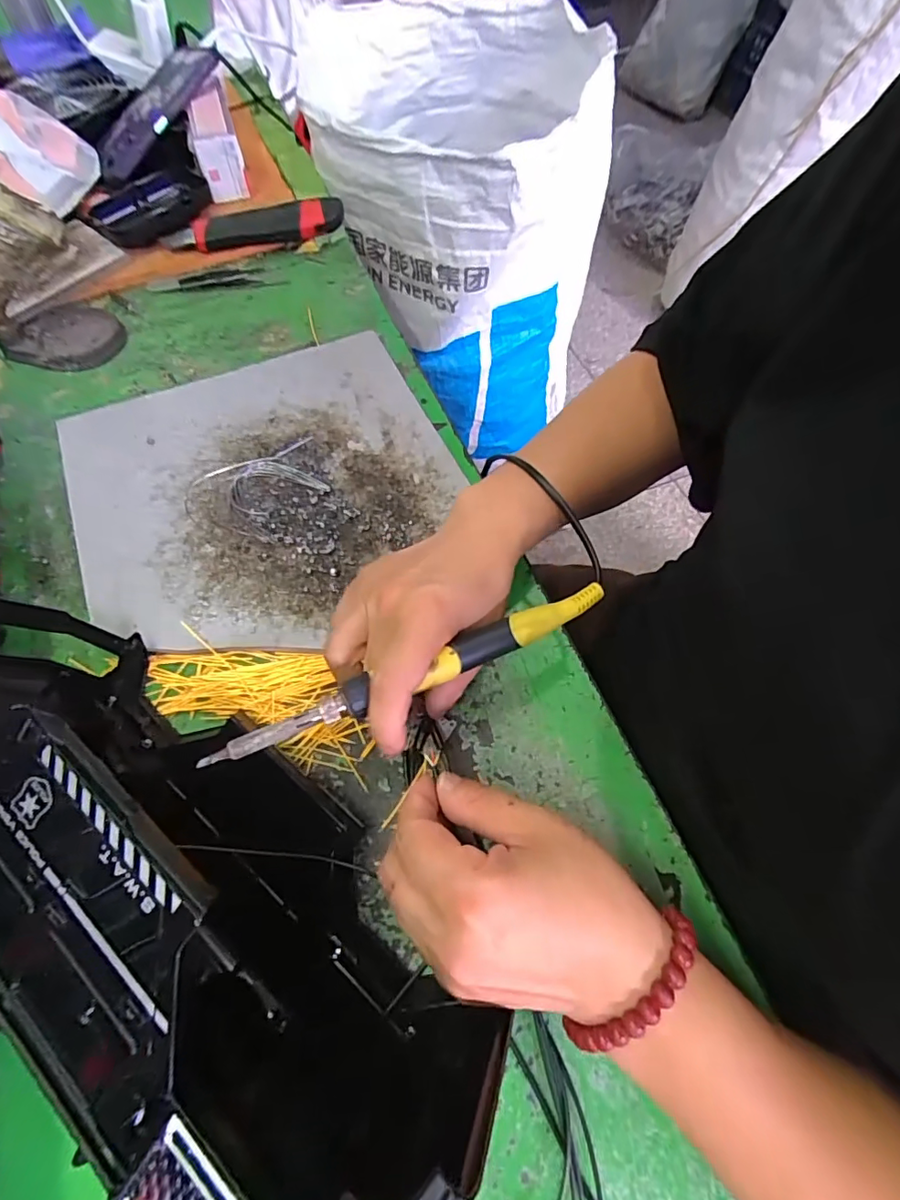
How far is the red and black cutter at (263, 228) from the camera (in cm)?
48.9
